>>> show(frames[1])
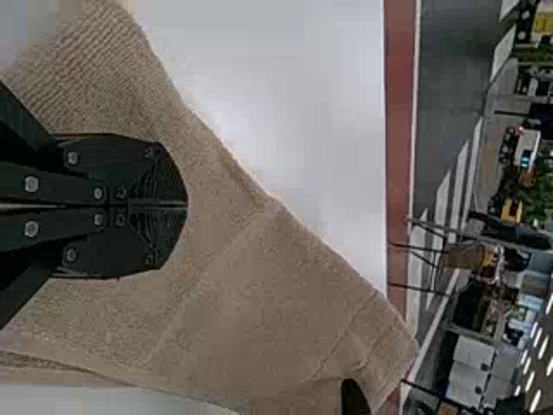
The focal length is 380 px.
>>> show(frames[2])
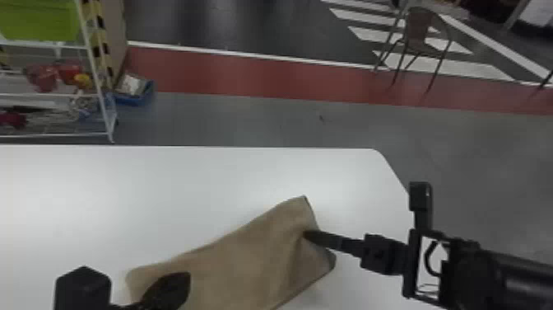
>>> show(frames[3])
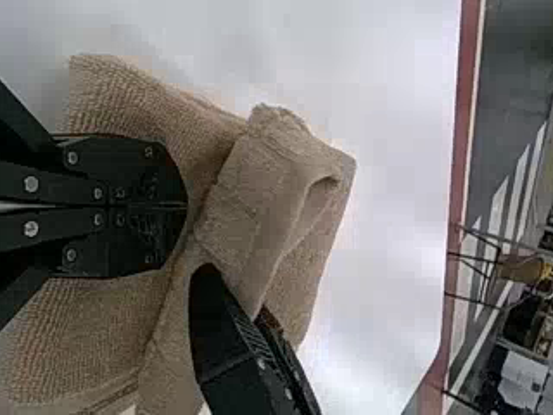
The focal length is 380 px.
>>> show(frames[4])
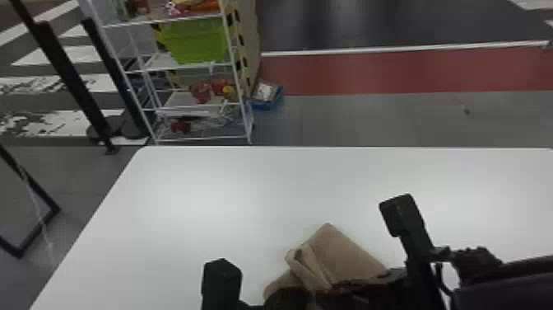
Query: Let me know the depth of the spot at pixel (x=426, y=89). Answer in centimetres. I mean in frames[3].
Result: About 41.7 cm.
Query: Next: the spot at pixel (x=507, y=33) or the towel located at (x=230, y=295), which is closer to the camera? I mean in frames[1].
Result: The towel located at (x=230, y=295) sits closer.
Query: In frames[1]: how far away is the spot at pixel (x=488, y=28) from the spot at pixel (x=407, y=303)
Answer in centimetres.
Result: They're about 387.0 cm apart.
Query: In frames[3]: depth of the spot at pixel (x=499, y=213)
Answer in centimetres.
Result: That's 459.6 cm.
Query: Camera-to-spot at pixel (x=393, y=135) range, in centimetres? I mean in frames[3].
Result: 39.1 cm or so.
